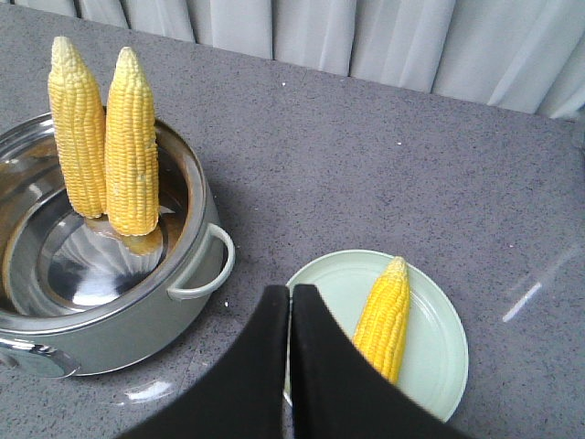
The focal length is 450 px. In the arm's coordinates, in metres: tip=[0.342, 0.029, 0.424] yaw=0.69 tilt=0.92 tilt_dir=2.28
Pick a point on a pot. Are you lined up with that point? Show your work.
Pot: pixel (58, 297)
Going straight down, the gripper lands at: (292, 436)
Offset right in the image ≈ -0.230 m
Offset up in the image ≈ 0.119 m
Image right, in the arm's axes = (cos(yaw), sin(yaw)) = (cos(0.69), sin(0.69)) = (0.771, 0.637)
Image up, in the arm's axes = (-sin(yaw), cos(yaw)) = (-0.637, 0.771)
Move = offset right × image right + offset up × image up = -0.230 × (0.771, 0.637) + 0.119 × (-0.637, 0.771) = (-0.253, -0.055) m
New position = tip + move = (0.342, 0.029) + (-0.253, -0.055) = (0.089, -0.026) m
Length of the move = √((-0.253)² + (-0.055)²) = 0.259 m
Lined up (within 0.02 m)? 0.259 ≥ 0.02, so no
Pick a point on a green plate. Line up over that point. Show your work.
Green plate: pixel (435, 361)
Going straight down, the gripper lands at: (292, 436)
Offset right in the image ≈ 0.137 m
Offset up in the image ≈ 0.064 m
Image right, in the arm's axes = (cos(yaw), sin(yaw)) = (cos(0.69), sin(0.69)) = (0.771, 0.637)
Image up, in the arm's axes = (-sin(yaw), cos(yaw)) = (-0.637, 0.771)
Move = offset right × image right + offset up × image up = 0.137 × (0.771, 0.637) + 0.064 × (-0.637, 0.771) = (0.065, 0.137) m
New position = tip + move = (0.342, 0.029) + (0.065, 0.137) = (0.407, 0.166) m
Length of the move = √(0.065² + 0.137²) = 0.152 m
Lined up before the move (within 0.02 m)? 0.152 ≥ 0.02, so no
